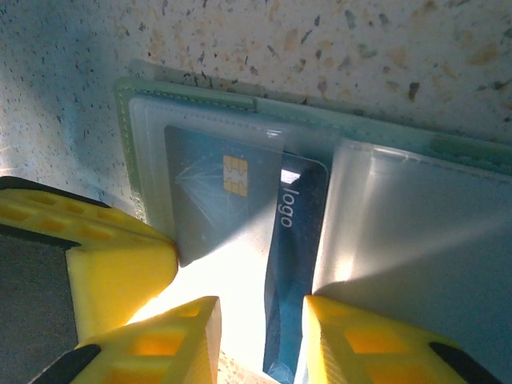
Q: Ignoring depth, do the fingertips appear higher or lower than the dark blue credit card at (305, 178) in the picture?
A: In the picture, the fingertips appear lower than the dark blue credit card at (305, 178).
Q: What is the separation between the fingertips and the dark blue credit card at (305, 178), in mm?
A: The gap from the gripper tips to the dark blue credit card at (305, 178) is around 43 millimeters.
